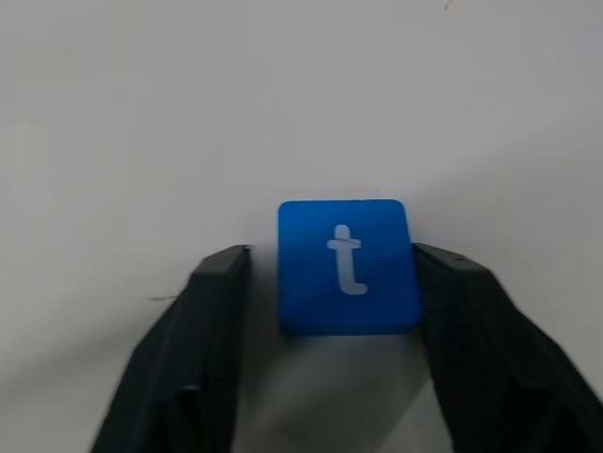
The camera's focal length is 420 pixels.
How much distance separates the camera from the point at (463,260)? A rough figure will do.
86 mm
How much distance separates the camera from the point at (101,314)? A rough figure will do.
98 mm
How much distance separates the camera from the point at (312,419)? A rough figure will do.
88 mm
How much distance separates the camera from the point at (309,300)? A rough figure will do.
91 mm
